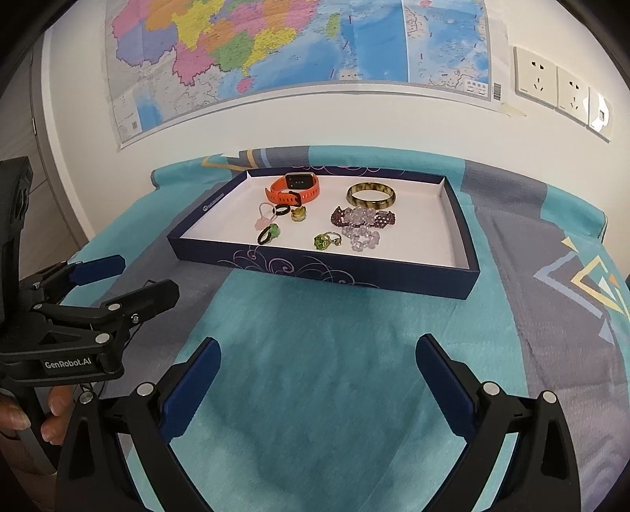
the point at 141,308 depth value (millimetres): 101
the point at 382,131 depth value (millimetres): 324
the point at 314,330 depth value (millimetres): 165
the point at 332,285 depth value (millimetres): 194
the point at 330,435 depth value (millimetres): 111
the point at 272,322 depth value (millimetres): 173
